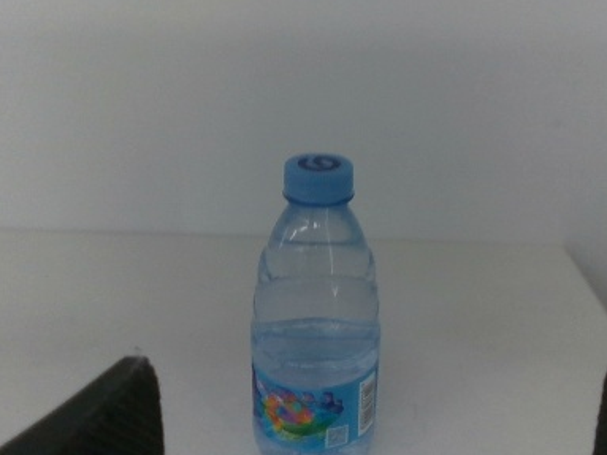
The photo places the spot at pixel (446,137) at a depth of 601 millimetres.
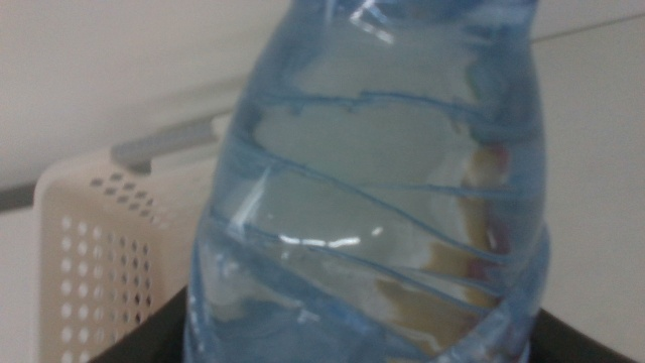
The photo places the spot at pixel (621,145) at a depth of 391 millimetres.
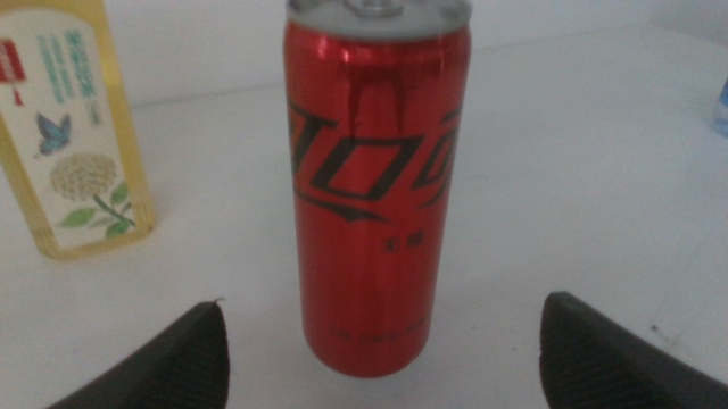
The photo places the spot at pixel (540,43) at a depth of 602 millimetres.
